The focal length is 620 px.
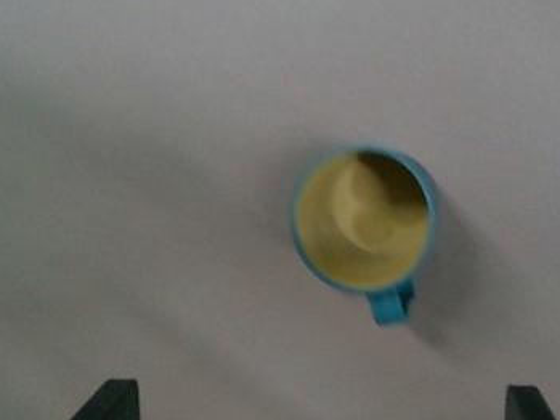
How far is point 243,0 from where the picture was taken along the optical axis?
44.9cm

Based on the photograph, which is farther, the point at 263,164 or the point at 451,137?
the point at 263,164

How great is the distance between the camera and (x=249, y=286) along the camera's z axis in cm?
46.8

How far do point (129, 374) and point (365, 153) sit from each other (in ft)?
0.83

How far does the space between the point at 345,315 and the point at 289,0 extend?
0.23m

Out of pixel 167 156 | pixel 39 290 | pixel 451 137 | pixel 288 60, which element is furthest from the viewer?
pixel 39 290

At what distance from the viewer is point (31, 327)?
0.53 meters

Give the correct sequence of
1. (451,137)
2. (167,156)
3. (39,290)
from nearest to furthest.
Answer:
(451,137)
(167,156)
(39,290)

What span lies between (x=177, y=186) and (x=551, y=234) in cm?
27.1

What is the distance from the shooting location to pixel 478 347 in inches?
16.65

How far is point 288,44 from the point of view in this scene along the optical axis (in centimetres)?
44.3

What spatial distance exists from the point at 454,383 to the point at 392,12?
264 mm

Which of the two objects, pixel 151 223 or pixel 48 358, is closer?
pixel 151 223

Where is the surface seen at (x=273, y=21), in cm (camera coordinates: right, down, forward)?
(-0.4, -13.5, 44.4)

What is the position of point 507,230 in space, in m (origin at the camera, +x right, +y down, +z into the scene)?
(0.155, 0.014, 0.409)

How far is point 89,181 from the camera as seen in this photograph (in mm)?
499

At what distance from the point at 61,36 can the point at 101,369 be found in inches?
10.23

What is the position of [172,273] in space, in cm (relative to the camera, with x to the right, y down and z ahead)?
(-7.9, 4.7, 48.6)

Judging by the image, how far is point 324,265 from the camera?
0.37m

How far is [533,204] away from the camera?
40.2 centimetres

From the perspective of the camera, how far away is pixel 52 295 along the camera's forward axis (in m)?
0.52

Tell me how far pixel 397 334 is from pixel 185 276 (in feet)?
0.54

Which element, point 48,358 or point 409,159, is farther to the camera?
point 48,358
